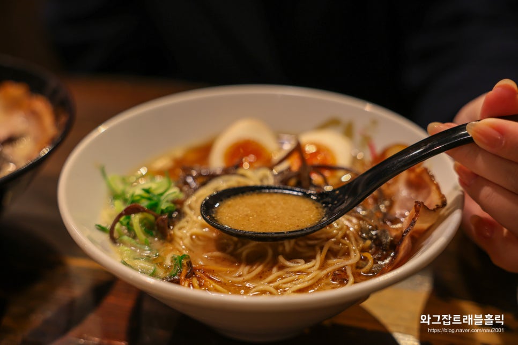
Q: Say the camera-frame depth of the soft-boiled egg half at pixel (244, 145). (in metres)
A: 0.379 metres
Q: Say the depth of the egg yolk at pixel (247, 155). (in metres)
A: 0.382 metres
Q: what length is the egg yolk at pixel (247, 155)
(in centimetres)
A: 3.1 centimetres
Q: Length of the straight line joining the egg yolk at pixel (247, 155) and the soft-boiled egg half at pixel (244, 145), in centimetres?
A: 0.7 centimetres
